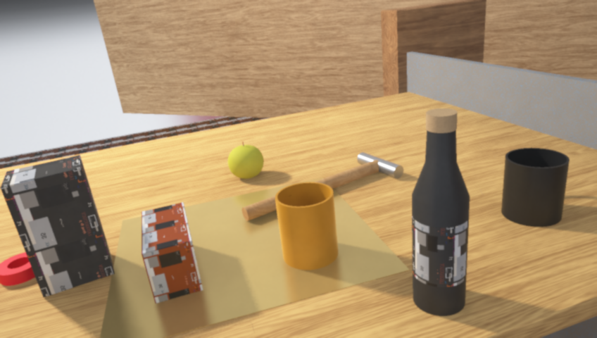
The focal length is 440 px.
[request] Let me know the depth of the bottle located at (440, 221). Reply in plain English.
[reply] It's 18.0 in away.
[request] How far does the camera sit from pixel (442, 260)? Reply in plain English.
[reply] Roughly 18.6 in from the viewpoint.
[request] Report the depth value at the hammer located at (334, 182). Reply in plain English.
[reply] It's 32.8 in away.
[request] i need the depth for the box located at (58, 224)
Reply in plain English.
[reply] It's about 23.5 in away.
